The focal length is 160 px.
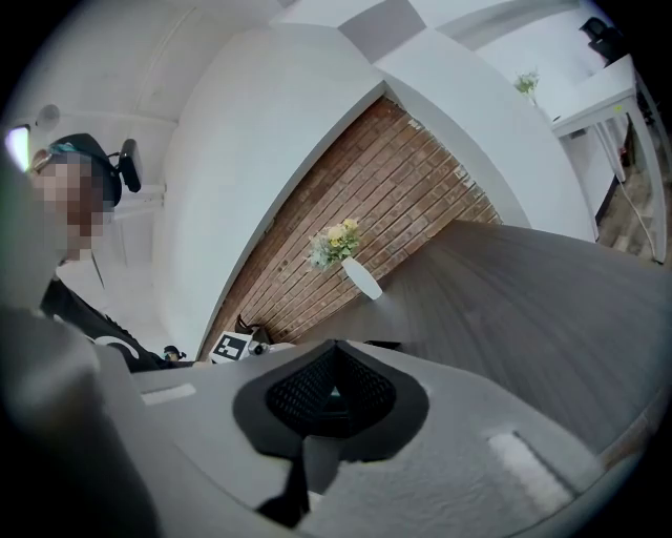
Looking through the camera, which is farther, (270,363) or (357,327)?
(357,327)

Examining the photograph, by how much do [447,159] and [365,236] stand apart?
53.2cm

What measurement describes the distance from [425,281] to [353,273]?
11.06 inches

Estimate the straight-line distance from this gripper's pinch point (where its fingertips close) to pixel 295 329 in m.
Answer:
1.122

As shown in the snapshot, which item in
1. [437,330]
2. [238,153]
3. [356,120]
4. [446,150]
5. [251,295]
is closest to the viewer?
[437,330]

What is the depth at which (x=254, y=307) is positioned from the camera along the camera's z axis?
3.864 ft

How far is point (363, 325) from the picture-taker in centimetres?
52.0

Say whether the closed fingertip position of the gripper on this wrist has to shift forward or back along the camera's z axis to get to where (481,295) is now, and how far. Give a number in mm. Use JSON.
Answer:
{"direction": "forward", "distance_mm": 118}

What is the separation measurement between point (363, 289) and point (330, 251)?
0.206 metres

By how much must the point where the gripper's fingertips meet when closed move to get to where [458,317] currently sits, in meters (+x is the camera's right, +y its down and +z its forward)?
(0.223, 0.043, 0.130)

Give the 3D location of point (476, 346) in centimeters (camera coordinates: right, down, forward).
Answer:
(19.6, 11.6, 16.7)

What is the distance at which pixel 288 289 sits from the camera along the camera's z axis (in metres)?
1.011

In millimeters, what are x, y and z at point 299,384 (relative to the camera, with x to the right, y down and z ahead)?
(-19, 60, 68)

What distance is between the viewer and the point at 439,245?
544 mm

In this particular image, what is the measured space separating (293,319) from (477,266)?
1.082m

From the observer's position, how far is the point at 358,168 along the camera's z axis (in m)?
0.680

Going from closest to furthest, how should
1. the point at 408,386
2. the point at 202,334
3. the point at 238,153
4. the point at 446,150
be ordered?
the point at 408,386
the point at 446,150
the point at 238,153
the point at 202,334

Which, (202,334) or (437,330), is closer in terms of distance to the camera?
(437,330)

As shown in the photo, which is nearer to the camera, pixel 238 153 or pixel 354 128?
pixel 354 128

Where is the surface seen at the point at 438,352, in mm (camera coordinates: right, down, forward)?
(165, 145, 215)

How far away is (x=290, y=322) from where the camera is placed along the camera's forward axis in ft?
3.587

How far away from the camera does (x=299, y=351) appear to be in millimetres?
89

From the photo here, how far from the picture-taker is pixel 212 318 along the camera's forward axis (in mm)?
1333

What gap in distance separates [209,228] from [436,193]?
54.42 inches

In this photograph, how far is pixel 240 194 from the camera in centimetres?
76.9

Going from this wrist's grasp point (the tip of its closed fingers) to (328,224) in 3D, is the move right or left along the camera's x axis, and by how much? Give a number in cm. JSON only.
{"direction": "left", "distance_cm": 4.4}

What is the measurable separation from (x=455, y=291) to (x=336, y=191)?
0.666 meters
